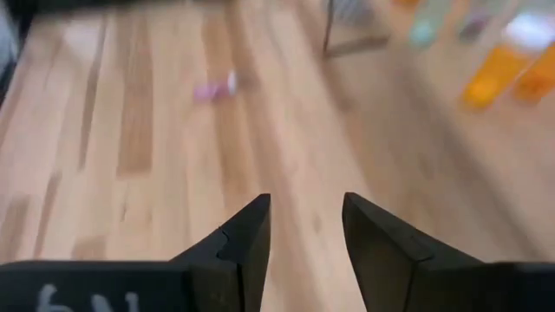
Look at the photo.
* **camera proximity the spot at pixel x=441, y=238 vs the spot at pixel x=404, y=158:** spot at pixel x=441, y=238
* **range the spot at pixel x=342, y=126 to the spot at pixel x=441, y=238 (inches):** 7.3
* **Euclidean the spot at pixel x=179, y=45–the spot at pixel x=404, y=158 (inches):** 16.5
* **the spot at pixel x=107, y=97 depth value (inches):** 17.2
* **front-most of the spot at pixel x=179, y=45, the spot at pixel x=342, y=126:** spot at pixel x=342, y=126
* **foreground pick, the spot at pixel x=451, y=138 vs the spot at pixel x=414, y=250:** spot at pixel x=414, y=250
